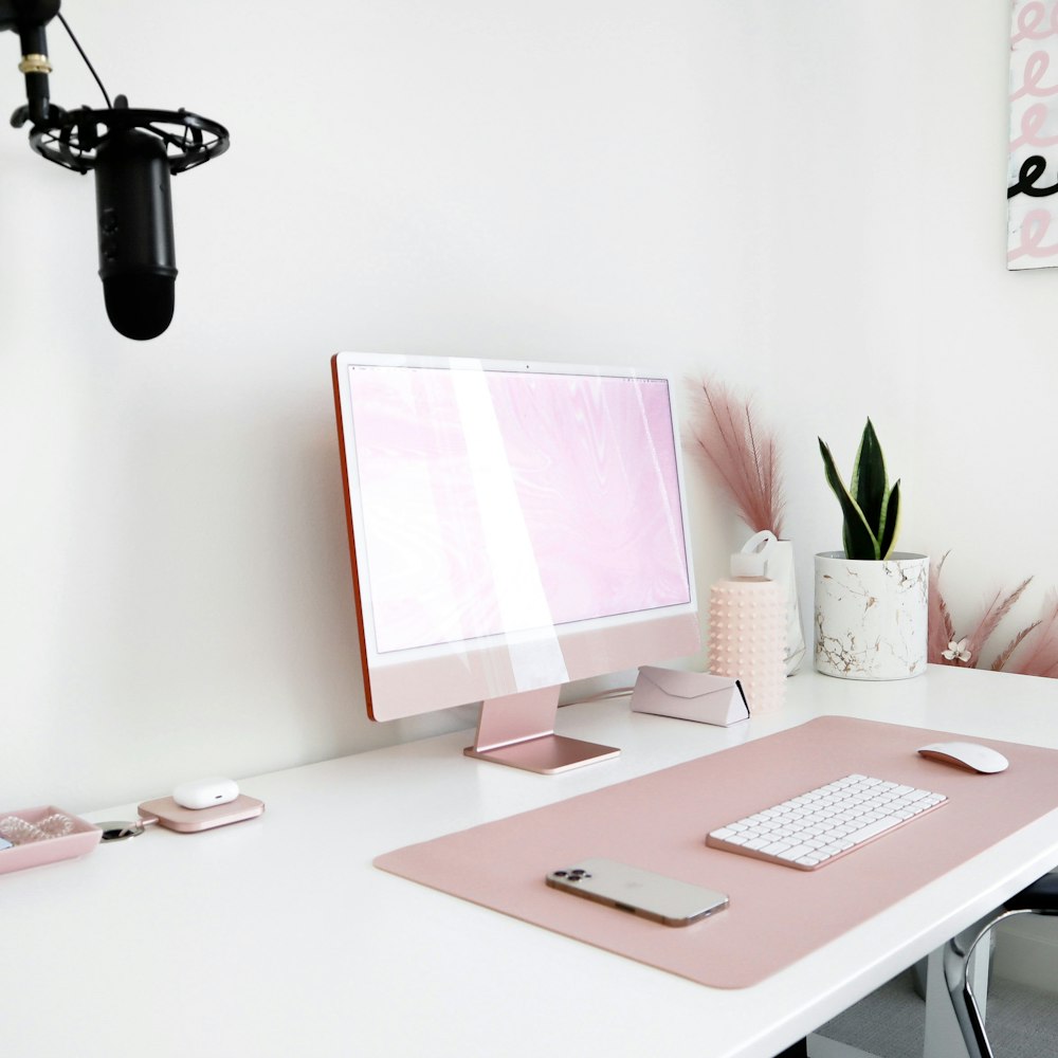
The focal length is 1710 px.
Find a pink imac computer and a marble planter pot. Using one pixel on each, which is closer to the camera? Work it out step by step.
Pink imac computer: pixel (510, 540), depth ≈ 183.2 cm
Marble planter pot: pixel (871, 616), depth ≈ 223.9 cm
Depths: 183.2 < 223.9
Answer: pink imac computer
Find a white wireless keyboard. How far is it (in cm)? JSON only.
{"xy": [824, 822], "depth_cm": 157.8}
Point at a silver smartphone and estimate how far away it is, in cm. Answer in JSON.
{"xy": [638, 891], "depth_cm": 142.2}
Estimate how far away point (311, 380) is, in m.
1.862
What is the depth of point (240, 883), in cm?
149.1
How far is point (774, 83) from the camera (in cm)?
246.7
